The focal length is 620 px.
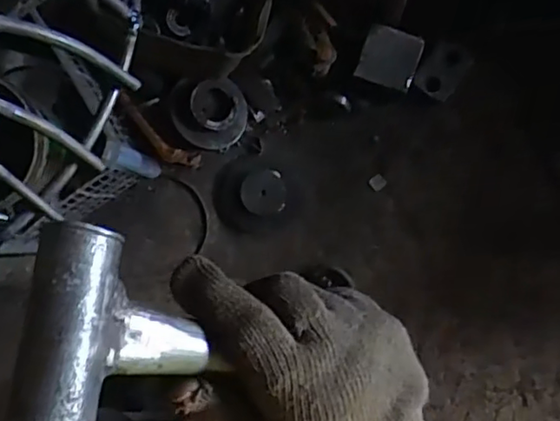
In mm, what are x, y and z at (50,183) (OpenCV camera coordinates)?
(-388, -46, 1035)

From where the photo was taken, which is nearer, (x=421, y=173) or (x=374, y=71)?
(x=374, y=71)

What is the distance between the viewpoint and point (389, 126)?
1.117m

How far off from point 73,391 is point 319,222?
3.134ft

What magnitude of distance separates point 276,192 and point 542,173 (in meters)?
0.475

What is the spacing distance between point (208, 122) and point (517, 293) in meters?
0.634

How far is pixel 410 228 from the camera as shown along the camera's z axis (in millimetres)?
1150

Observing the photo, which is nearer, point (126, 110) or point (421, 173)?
point (126, 110)

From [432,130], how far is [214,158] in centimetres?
40.1

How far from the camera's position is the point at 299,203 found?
44.80 inches

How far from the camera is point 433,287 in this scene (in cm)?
113.2

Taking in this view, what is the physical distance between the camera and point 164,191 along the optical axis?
116.9 cm

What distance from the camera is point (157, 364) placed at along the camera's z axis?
241 mm

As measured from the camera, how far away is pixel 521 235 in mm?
1122

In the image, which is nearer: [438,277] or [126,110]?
[126,110]

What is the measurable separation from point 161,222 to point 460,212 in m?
0.558

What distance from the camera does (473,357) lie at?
3.695 feet

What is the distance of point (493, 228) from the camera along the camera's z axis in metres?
1.126

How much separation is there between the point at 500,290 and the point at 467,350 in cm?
12.5

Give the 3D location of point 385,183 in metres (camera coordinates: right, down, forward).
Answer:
(0.196, -0.051, 1.151)

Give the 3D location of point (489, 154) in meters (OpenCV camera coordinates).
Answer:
(0.375, -0.101, 1.112)
